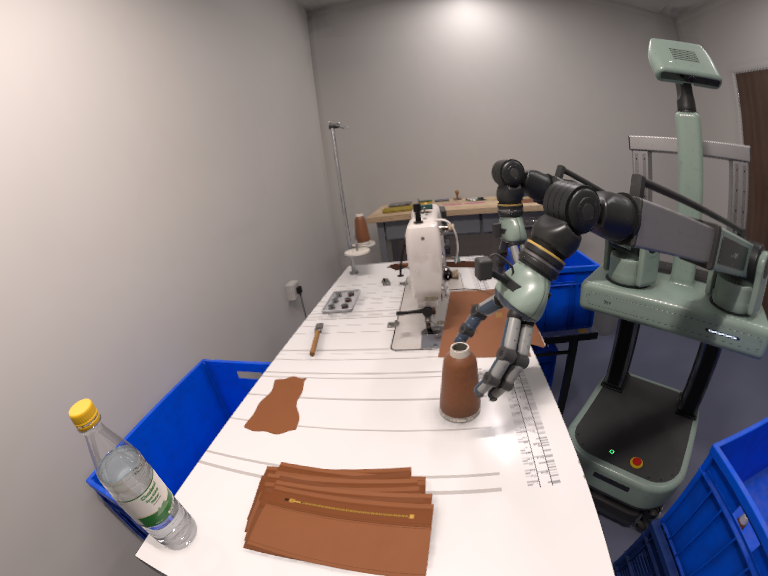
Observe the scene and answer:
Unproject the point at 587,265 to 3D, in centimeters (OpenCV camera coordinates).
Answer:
(77.6, -8.6, 105.5)

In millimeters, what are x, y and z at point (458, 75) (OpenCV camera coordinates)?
(575, -1639, 2058)

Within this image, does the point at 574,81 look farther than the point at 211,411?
Yes

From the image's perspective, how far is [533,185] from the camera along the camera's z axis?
62.2 cm

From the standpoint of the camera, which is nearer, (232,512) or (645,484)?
(232,512)

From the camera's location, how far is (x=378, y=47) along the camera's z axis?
2050mm

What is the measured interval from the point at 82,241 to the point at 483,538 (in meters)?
1.000

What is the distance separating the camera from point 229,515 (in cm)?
30.6

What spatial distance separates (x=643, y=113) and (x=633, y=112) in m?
0.119

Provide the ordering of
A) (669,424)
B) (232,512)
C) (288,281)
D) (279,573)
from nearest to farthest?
(279,573), (232,512), (669,424), (288,281)

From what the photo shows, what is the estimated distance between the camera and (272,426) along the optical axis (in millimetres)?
473

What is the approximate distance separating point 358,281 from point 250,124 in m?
1.013

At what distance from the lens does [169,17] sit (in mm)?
699

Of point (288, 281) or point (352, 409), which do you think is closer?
point (352, 409)

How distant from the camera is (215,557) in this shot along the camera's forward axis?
0.244 metres

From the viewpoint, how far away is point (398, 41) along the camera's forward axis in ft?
6.599

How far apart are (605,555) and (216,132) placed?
1604mm

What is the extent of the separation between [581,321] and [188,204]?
1580 millimetres

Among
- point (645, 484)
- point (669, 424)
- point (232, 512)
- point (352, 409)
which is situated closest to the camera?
point (232, 512)

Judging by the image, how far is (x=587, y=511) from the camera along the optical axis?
251mm

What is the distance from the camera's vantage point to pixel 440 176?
2.380 metres

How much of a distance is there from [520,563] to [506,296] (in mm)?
311

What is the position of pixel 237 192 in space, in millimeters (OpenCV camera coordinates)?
(-654, -426, 1289)
